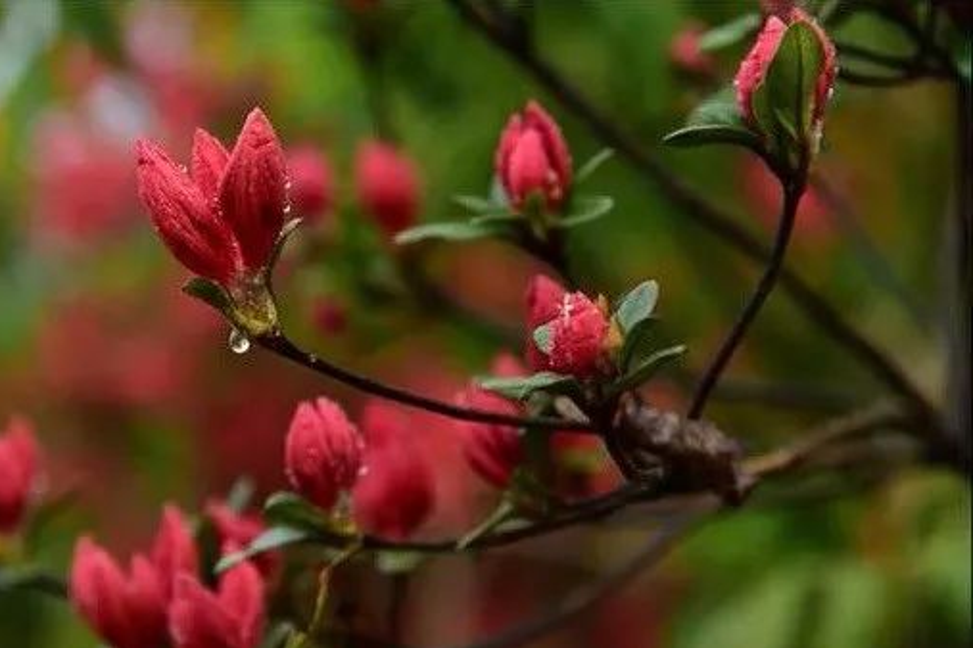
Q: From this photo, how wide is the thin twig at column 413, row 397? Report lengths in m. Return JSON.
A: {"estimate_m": 0.002}
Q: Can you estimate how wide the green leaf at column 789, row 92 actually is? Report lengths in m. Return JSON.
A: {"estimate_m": 0.009}
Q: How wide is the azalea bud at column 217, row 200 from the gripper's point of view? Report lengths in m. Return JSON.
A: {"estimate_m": 0.025}
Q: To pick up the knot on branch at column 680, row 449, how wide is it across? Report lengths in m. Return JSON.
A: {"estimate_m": 0.012}
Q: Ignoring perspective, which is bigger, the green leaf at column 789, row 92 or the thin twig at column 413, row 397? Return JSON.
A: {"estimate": "thin twig"}
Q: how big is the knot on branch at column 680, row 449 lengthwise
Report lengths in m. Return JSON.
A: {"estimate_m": 0.023}
